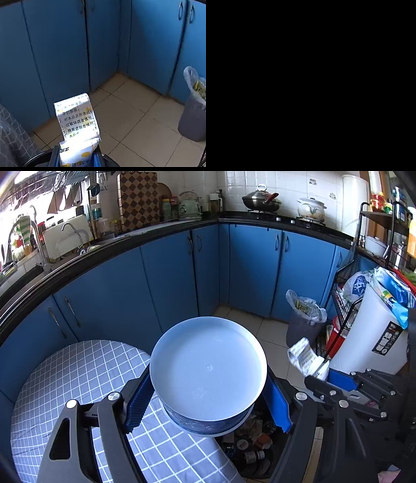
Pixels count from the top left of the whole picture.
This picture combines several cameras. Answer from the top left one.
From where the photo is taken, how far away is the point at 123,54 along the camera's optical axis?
4.313ft

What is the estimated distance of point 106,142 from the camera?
0.915 meters

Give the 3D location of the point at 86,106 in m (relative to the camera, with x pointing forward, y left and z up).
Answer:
(0.134, 0.013, -0.018)

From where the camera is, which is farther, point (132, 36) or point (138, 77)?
point (138, 77)

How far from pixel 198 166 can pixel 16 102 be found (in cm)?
99.3

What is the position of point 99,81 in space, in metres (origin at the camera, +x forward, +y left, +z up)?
(1.263, 0.025, 0.014)

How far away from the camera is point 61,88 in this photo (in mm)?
967

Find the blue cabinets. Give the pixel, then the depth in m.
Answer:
[48, 46], 0.770 m

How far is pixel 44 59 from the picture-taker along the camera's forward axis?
779 millimetres

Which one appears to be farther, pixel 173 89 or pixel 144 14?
pixel 173 89

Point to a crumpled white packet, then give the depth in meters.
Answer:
[76,130], 0.125 meters

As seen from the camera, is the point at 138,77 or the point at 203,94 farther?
the point at 138,77

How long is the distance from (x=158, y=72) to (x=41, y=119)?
2.840ft

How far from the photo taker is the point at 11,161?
0.846 ft

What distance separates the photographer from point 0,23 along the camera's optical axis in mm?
529

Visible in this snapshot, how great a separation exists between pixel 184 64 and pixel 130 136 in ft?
1.926

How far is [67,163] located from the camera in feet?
0.318

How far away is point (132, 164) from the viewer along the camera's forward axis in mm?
804

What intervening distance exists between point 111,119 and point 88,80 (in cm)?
31.1
